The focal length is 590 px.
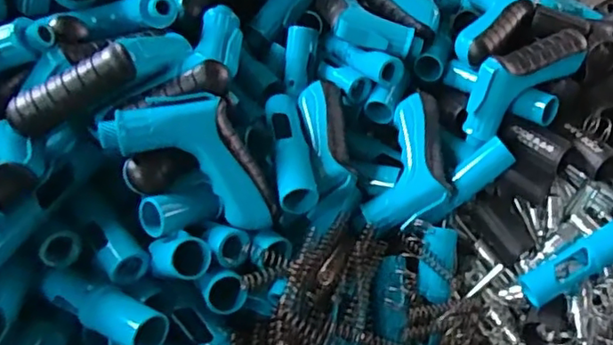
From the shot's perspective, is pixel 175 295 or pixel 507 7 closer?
pixel 175 295

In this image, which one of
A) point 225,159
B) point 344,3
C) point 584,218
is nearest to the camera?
point 225,159

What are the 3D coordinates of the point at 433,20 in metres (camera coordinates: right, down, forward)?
(0.128, -0.151, 0.568)

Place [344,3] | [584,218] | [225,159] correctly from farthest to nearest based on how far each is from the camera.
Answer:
[344,3]
[584,218]
[225,159]

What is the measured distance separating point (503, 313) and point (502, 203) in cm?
11.4

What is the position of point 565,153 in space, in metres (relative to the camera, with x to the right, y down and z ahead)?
(0.238, -0.017, 0.509)

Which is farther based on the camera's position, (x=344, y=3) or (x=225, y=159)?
(x=344, y=3)

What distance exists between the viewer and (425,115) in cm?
52.6

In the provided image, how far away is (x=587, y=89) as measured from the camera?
1.849 feet

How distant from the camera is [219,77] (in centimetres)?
48.6

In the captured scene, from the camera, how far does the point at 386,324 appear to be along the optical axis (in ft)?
1.59

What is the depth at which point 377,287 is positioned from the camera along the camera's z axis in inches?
19.10

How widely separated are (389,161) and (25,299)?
1.020 feet

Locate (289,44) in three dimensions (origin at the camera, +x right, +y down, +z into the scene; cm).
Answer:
(-1.3, -12.4, 57.1)

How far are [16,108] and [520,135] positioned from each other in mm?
412

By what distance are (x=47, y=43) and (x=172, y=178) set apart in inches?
5.69

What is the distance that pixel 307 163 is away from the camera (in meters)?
0.49

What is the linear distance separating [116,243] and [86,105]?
0.11m

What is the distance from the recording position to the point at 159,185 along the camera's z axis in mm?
482

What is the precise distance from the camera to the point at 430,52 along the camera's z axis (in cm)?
56.9

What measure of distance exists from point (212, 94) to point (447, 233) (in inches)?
8.92

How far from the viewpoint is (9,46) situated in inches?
19.51
